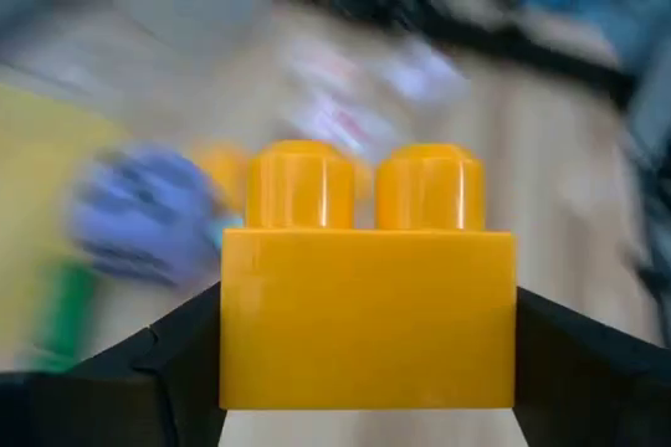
end effector tip to the yellow two-stud block near (369,311) distance (cm): 2.8
